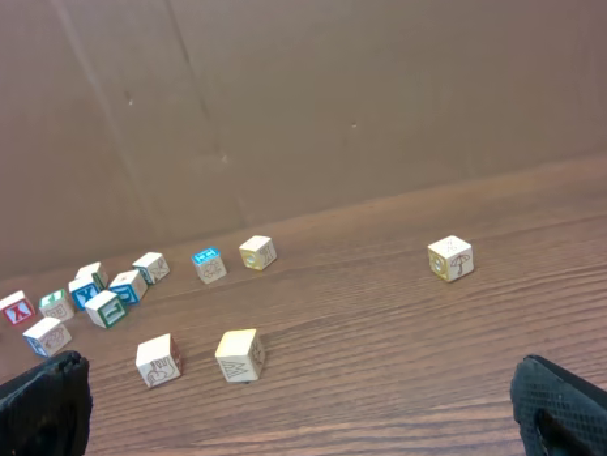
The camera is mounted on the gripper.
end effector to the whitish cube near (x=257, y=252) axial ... 0.375 meters
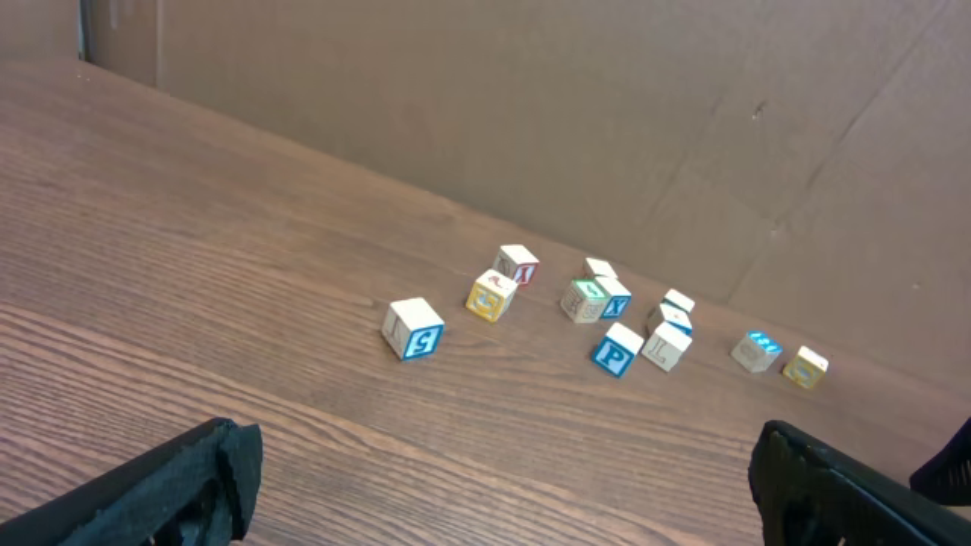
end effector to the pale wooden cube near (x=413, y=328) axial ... 0.218 meters
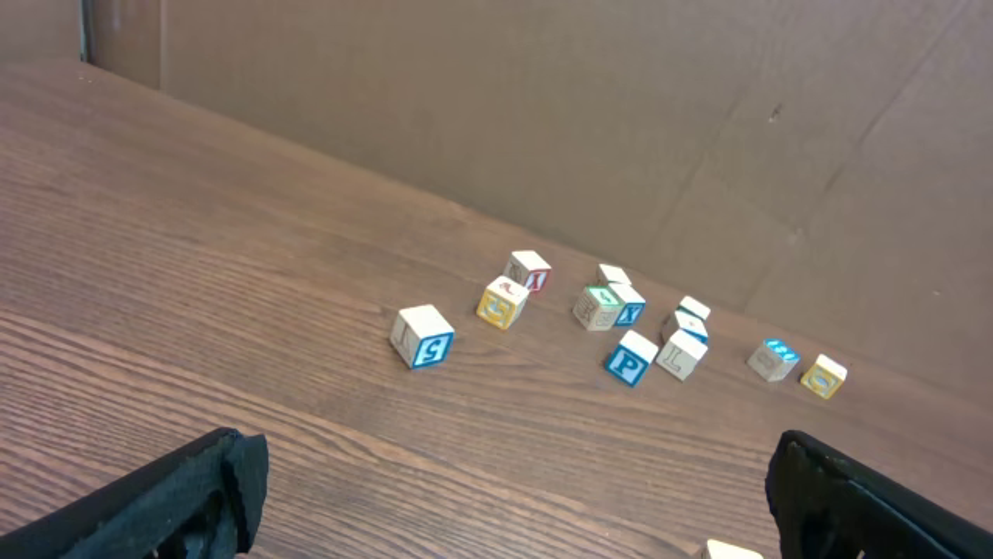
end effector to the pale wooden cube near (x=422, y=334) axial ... 0.220 meters
